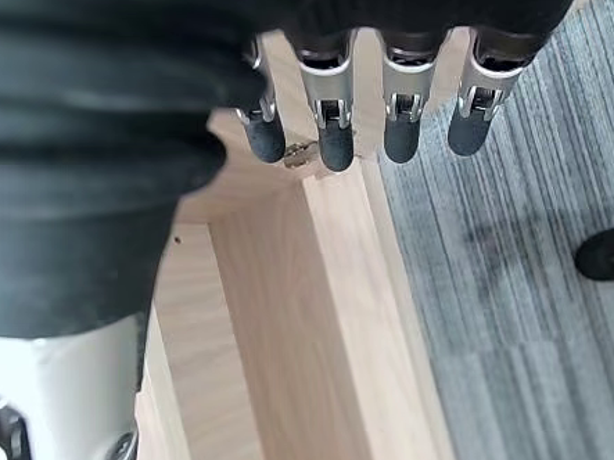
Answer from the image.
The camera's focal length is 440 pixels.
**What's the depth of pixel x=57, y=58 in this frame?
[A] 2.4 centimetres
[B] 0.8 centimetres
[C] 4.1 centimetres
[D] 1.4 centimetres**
[C]

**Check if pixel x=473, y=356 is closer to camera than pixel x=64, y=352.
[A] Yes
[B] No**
[B]

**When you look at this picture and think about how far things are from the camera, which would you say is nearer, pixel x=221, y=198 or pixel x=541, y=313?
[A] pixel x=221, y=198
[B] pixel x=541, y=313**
[B]

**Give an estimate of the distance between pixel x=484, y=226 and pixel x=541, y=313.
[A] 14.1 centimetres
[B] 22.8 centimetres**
[A]

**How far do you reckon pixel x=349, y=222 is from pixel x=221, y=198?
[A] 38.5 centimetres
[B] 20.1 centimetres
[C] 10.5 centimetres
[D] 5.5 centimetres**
[B]

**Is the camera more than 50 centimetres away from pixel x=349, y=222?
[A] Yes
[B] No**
[A]

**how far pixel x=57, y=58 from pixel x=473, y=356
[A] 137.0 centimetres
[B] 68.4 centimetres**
[B]

